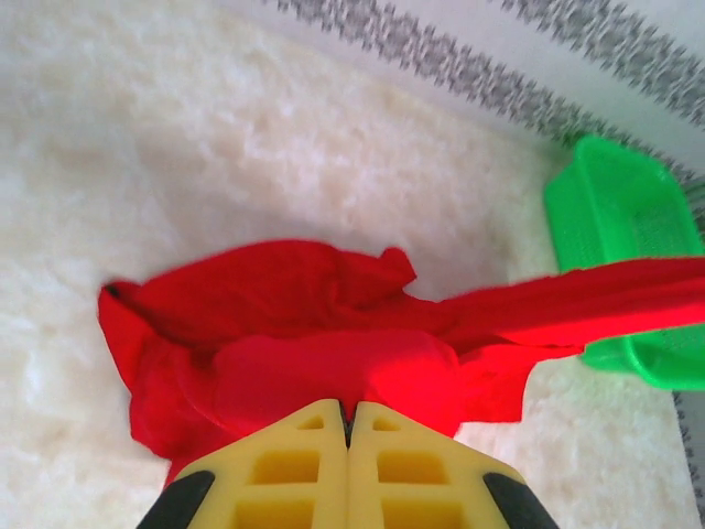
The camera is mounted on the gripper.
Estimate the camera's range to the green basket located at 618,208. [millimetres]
Maybe 781 mm.

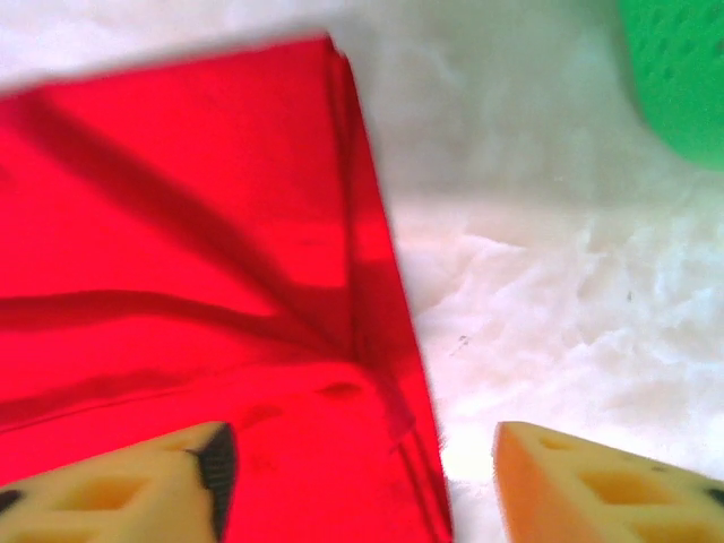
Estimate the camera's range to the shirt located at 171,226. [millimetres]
Maybe 156 mm.

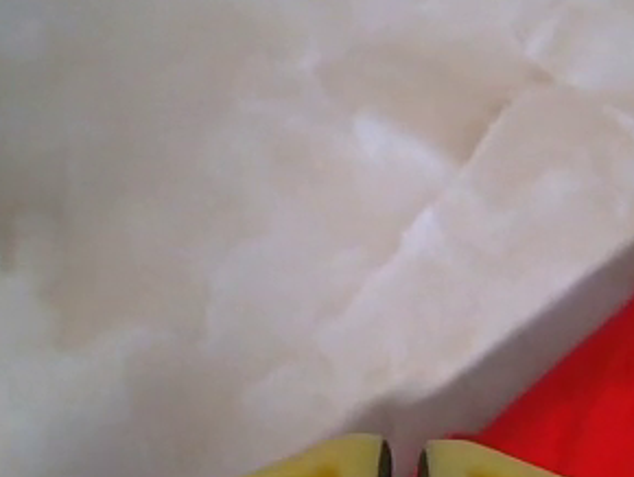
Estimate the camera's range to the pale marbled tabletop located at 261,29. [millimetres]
Maybe 182 mm.

